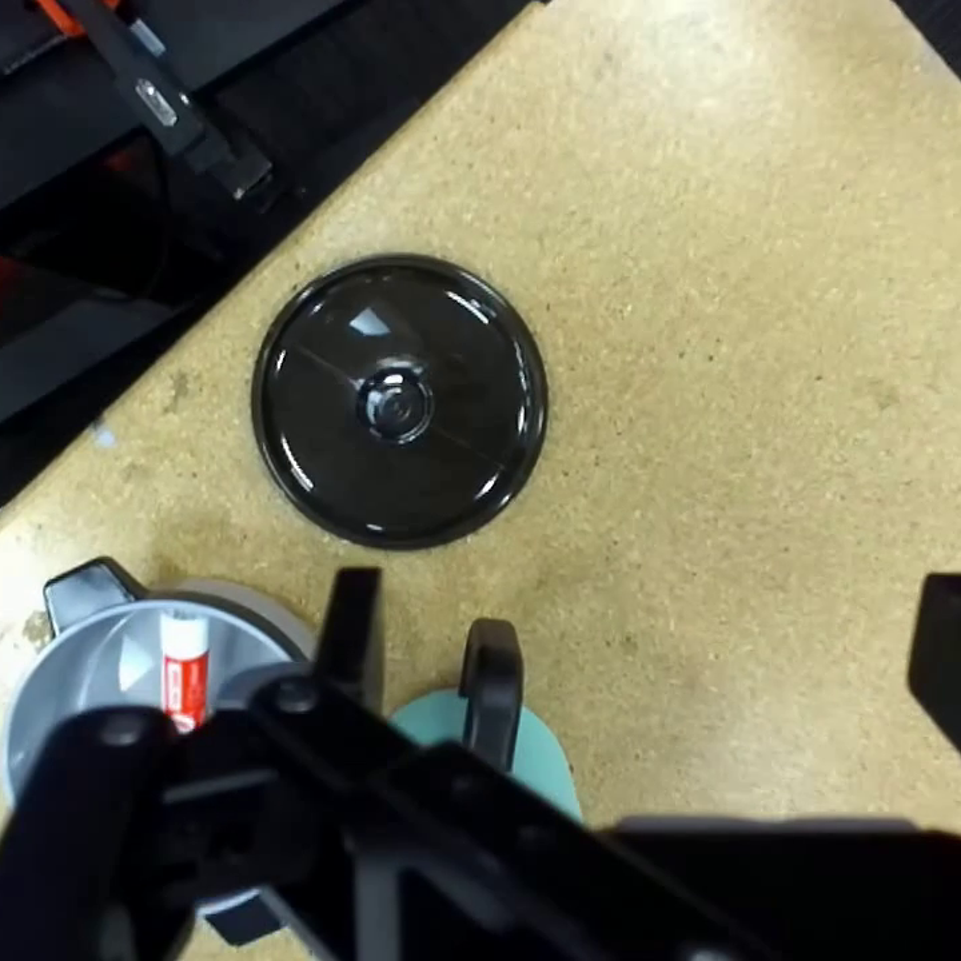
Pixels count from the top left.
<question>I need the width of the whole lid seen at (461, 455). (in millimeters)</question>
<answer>122 mm</answer>
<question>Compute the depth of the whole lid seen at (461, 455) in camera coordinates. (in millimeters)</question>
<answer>409 mm</answer>
